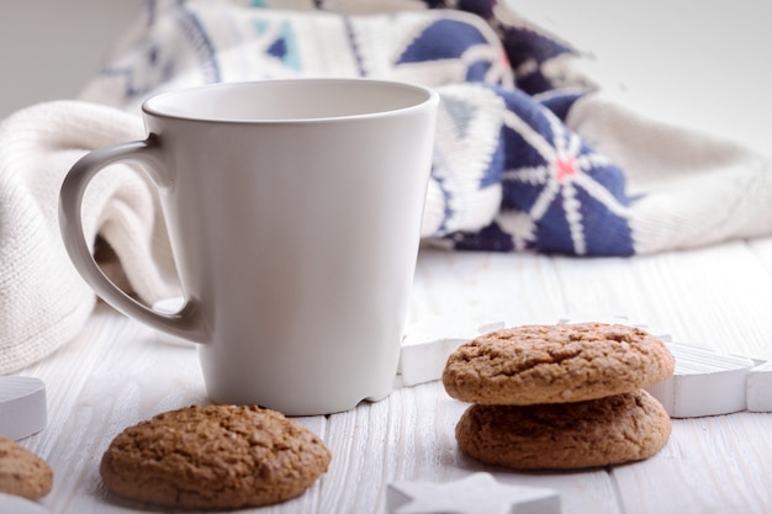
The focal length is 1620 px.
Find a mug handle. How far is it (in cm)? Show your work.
Position in the image: (84, 255)
Edges: (89, 154), (158, 329)
Span in pixels = sqrt((158 - 89)^2 + (329 - 154)^2) = 188 px
True span ≈ 5.8 cm
Depth = focal length * true span / span in pixels = 1620 * 5.8 / 188 = 50.0 cm
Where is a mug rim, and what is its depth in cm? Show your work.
Position in the image: (233, 85)
Edges: (142, 105), (438, 95)
Span in pixels = sqrt((438 - 142)^2 + (105 - 95)^2) = 296 px
True span ≈ 9.4 cm
Depth = focal length * true span / span in pixels = 1620 * 9.4 / 296 = 51.4 cm
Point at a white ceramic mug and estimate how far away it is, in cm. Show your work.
Position in the image: (281, 231)
Edges: (259, 83), (311, 412)
Span in pixels = sqrt((311 - 259)^2 + (412 - 83)^2) = 333 px
True span ≈ 10.4 cm
Depth = focal length * true span / span in pixels = 1620 * 10.4 / 333 = 50.6 cm
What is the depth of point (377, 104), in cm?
54.9
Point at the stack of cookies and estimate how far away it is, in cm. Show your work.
Position in the image: (559, 395)
Edges: (450, 395), (672, 372)
Span in pixels = sqrt((672 - 450)^2 + (395 - 372)^2) = 223 px
True span ≈ 6.5 cm
Depth = focal length * true span / span in pixels = 1620 * 6.5 / 223 = 47.2 cm
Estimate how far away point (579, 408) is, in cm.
47.8
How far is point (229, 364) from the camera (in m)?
0.52
